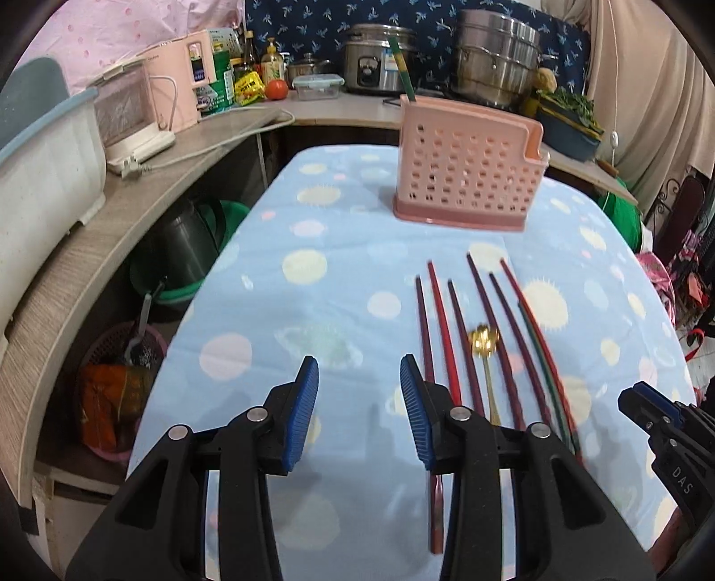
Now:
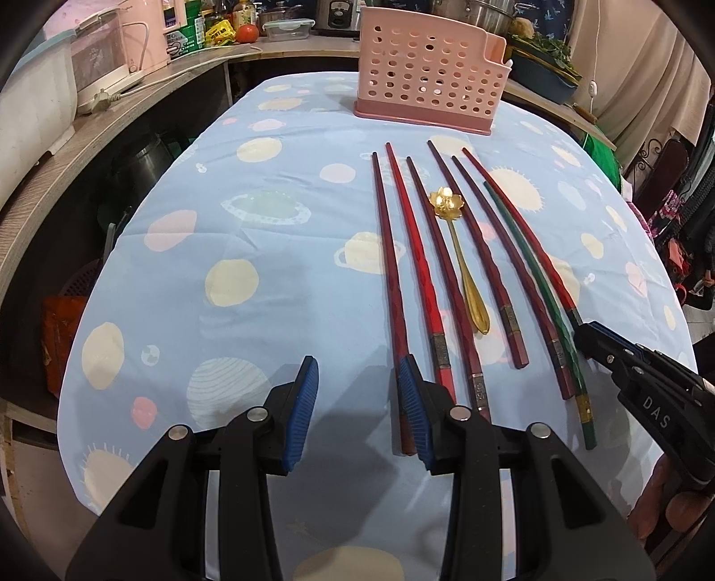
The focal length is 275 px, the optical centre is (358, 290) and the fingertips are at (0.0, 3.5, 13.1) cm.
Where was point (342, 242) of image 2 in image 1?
[391, 390]
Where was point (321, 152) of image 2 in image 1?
[367, 274]
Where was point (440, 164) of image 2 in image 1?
[479, 286]
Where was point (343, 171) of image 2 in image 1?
[389, 303]
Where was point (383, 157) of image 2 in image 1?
[426, 281]
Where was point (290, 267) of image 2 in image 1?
[348, 414]
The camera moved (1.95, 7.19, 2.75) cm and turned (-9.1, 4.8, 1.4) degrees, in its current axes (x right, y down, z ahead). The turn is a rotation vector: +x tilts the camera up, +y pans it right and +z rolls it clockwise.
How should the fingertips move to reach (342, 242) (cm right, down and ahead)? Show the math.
Same point in image 1: (391, 390)
Lens distortion: small
With the camera's turn undone = (391, 390) rotated by (9.1, -4.8, -1.4) degrees = (369, 342)
Shift in y = 342 - 242 = 100 px
Pixels from centre = 342 - 290 = 52 px
Depth = (focal length * move down - pixels from centre * move ahead) / shift = (275 * 7.19 - 52 * 2.75) / 100 = (1977.25 - 143) / 100 = 1834.25 / 100 = 18.3 cm
Right of the camera = (x - centre x) * depth / focal length = (342 - 358) * 18.3 / 275 = -1.1 cm
Down from the camera = (y - centre y) * depth / focal length = (242 - 290) * 18.3 / 275 = -3.2 cm
From the fingertips = (right, down, depth) - fingertips = (-1.1, -3.2, 18.3) - (0.0, 3.5, 13.1) = (-1.1, -6.7, 5.2) cm
Between the fingers? no
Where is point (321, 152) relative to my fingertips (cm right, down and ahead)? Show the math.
Same point in image 1: (367, 274)
Lens distortion: too large to triangulate
Depth ~ 23.2 cm
Right of the camera ~ -3.4 cm
Down from the camera ~ -12.8 cm
From the fingertips = (right, down, depth) - fingertips = (-3.4, -12.8, 23.2) - (0.0, 3.5, 13.1) = (-3.4, -16.3, 10.1) cm
Between the fingers? no
